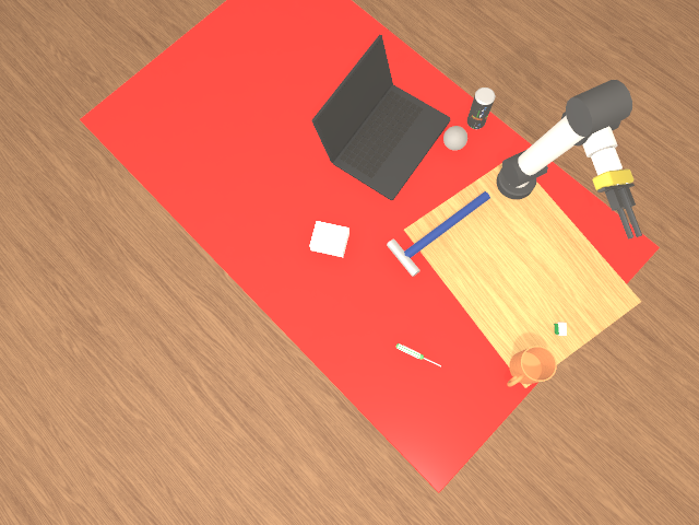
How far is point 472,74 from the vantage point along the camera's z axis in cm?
259.0

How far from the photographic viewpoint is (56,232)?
2.453 m

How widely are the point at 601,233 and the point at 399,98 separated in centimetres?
67.5

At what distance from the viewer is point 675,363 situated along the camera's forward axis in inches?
85.94

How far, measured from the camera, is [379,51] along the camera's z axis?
143.9cm

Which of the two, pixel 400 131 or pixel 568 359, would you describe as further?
pixel 568 359

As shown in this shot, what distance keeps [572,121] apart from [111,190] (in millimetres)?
2127

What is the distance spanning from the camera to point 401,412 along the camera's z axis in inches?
52.49

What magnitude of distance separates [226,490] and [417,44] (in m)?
2.208

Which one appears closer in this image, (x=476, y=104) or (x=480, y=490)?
(x=476, y=104)

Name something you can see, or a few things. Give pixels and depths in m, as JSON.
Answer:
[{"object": "mug", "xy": [533, 365], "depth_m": 1.345}, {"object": "laptop", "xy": [377, 126], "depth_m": 1.540}, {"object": "hammer", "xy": [434, 234], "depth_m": 1.428}, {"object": "ball", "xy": [455, 138], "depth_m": 1.465}]

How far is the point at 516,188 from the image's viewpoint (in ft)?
4.738

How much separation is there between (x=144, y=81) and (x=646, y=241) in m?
1.509

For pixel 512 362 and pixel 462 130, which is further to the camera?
pixel 462 130

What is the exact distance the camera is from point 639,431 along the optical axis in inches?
83.38

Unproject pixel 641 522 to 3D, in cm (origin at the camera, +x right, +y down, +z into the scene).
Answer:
(110.6, 98.2, 202.9)

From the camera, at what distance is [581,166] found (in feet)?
7.993

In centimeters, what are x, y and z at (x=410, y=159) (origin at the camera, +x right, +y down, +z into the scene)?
(17.1, -29.1, 150.9)
